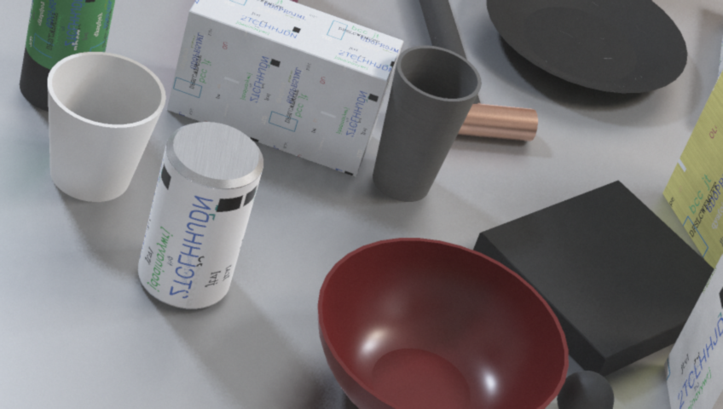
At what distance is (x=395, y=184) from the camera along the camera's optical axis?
1.36 meters

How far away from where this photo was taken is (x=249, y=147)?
3.886 feet

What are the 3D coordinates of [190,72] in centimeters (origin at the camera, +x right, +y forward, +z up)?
(-13.1, 135.8, 10.1)

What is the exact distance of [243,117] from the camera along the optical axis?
1372mm

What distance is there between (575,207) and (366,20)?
11.13 inches

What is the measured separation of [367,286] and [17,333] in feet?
0.80

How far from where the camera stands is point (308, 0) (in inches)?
60.88

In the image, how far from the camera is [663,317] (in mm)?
1313

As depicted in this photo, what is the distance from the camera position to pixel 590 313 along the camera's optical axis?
129.6 cm

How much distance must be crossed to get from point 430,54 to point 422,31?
0.696 feet

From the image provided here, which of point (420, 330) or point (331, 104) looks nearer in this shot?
point (420, 330)

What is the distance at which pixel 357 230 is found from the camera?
1.34 m

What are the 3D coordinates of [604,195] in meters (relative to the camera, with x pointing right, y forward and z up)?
(0.193, 1.404, 0.007)

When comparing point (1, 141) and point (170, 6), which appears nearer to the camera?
point (1, 141)

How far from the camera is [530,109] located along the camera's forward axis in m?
1.47

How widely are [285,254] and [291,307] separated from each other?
0.05m

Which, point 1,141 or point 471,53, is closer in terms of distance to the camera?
point 1,141

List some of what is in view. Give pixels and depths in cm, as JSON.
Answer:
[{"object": "can", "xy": [199, 214], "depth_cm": 116.8}]
